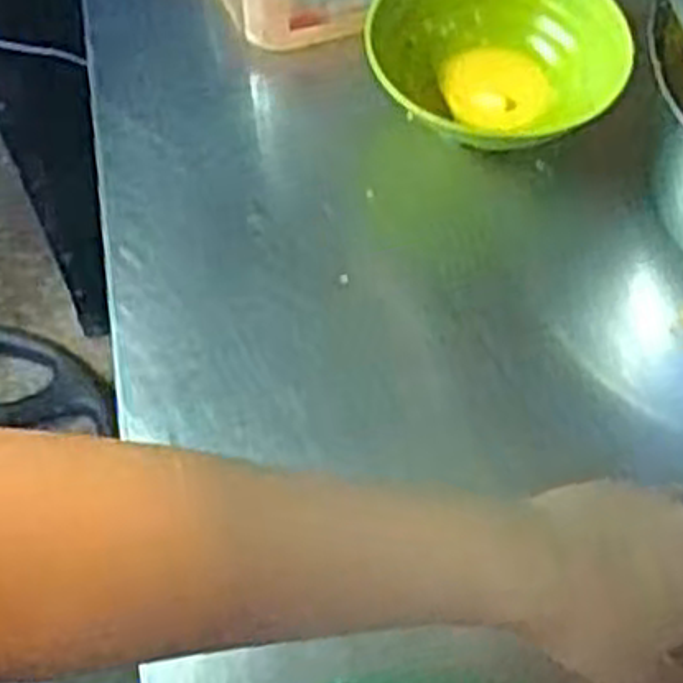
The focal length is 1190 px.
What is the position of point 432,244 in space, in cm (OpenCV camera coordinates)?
(5.0, -5.4, 65.3)

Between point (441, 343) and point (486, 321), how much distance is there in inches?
1.07

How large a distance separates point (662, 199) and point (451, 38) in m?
0.165

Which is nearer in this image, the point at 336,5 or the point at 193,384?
the point at 193,384

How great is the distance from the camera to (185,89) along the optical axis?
735 mm

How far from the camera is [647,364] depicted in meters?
0.622

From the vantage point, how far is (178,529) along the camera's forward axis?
0.387 m

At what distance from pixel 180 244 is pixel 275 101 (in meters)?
0.115

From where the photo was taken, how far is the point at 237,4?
28.61 inches

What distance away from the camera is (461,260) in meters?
0.650

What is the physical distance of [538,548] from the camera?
1.384ft

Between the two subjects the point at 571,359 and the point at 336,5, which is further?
the point at 336,5

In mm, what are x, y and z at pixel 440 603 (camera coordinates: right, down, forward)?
(35, 91, 418)

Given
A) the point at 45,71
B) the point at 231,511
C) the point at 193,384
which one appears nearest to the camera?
the point at 231,511

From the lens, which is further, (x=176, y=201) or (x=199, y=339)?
(x=176, y=201)

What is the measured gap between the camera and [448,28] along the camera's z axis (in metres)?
0.702

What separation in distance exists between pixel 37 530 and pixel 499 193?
0.378 metres

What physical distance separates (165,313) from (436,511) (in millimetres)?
267

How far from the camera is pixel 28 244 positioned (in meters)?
1.627

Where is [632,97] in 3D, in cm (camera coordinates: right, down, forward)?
(15.9, -13.3, 63.5)

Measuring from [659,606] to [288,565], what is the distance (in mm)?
140

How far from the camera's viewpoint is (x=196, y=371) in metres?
0.612

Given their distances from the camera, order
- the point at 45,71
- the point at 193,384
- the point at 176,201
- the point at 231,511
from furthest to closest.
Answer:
the point at 45,71
the point at 176,201
the point at 193,384
the point at 231,511
